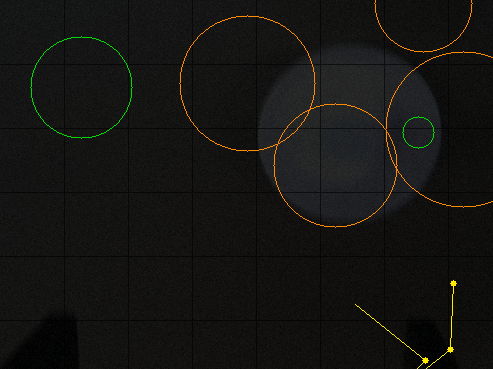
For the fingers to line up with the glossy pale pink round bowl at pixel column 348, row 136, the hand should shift 2.4 in to the right.
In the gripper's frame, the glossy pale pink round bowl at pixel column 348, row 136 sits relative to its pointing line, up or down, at 1.8 in up.
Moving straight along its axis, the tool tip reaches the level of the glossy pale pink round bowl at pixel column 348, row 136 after 9.2 in.
